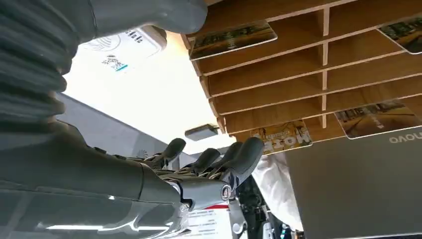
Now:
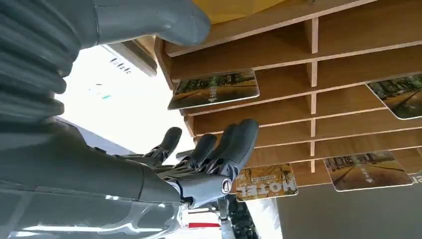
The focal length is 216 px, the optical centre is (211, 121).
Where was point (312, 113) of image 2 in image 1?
[324, 64]
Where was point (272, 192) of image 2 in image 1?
[287, 145]
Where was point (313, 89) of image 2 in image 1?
[325, 38]
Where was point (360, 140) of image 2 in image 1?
[370, 91]
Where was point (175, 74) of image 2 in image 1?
[191, 32]
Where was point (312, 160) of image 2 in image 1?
[324, 115]
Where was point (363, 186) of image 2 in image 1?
[374, 132]
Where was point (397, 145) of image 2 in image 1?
[407, 93]
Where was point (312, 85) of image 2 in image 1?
[324, 34]
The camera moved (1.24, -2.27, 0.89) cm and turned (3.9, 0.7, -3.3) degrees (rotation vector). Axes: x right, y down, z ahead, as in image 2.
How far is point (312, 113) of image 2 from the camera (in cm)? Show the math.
Same point in image 1: (324, 64)
Lens distortion: small
Without the rotation = (324, 64) rotated by (-3.9, -0.7, 3.3) degrees = (322, 86)
Disparity in y = 86 - 113 = -27 px
Pixels from centre = 86 - 121 = -35 px
Depth = (focal length * move down - pixels from centre * move ahead) / disparity = (216 * (-2.27) - (-35) * 0.89) / (-27) = (-490.32 - (-31.15)) / (-27) = -459.17 / (-27) = 17.0 cm
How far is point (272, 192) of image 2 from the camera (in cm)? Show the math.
Same point in image 1: (287, 145)
Lens distortion: small
Without the rotation = (287, 145) rotated by (-3.9, -0.7, 3.3) degrees = (283, 164)
Disparity in y = 164 - 192 = -28 px
Pixels from centre = 164 - 121 = 43 px
Depth = (focal length * move down - pixels from centre * move ahead) / disparity = (216 * (-2.27) - 43 * 0.89) / (-28) = (-490.32 - 38.27) / (-28) = -528.59 / (-28) = 18.9 cm
